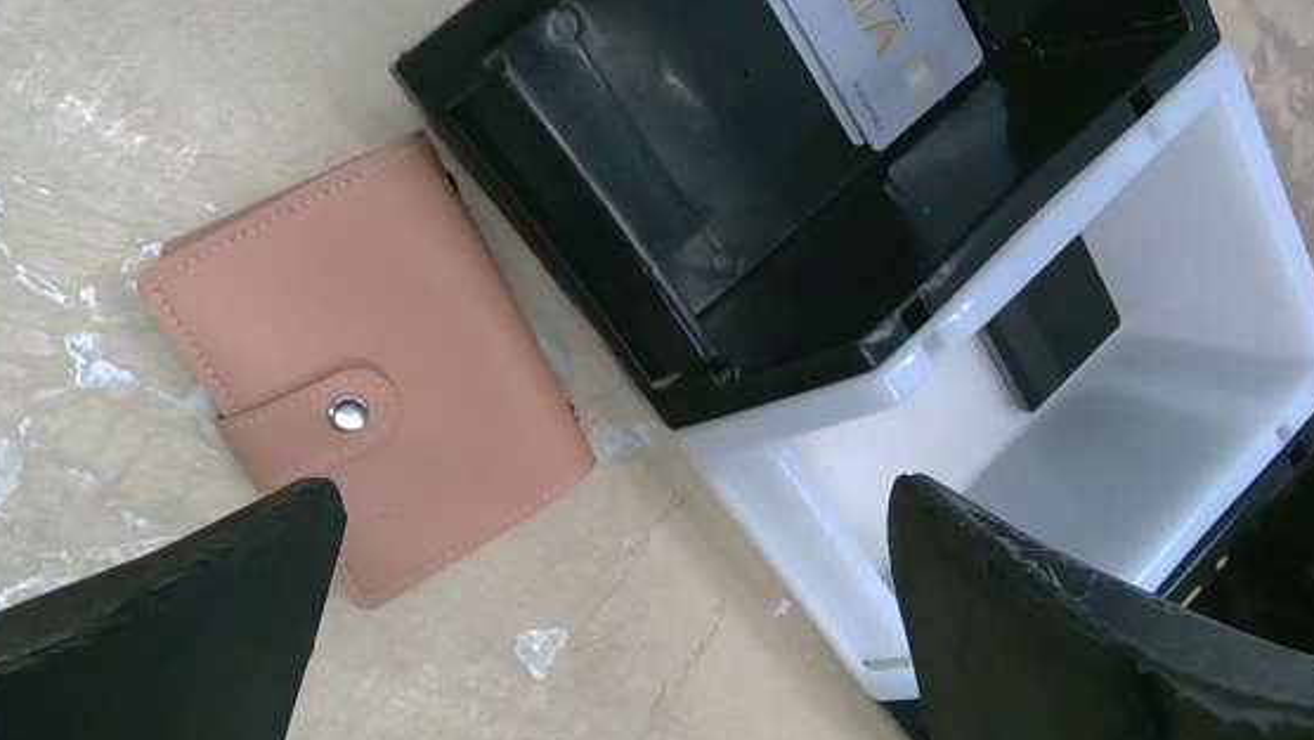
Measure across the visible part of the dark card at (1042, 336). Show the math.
Real size ~ 4.9 cm
Edges: (1002, 375), (1101, 280)
Apparent size = sqrt((1101 - 1002)**2 + (375 - 280)**2) = 137 px
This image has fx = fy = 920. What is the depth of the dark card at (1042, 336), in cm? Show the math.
Depth = focal length * real size / apparent size = 920 * 4.9 / 137 = 32.9 cm
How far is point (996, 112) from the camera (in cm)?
26.6
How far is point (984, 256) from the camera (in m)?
0.212
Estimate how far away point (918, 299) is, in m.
0.203
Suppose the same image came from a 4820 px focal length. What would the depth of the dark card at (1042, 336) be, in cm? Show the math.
Depth = focal length * real size / apparent size = 4820 * 4.9 / 137 = 172.4 cm
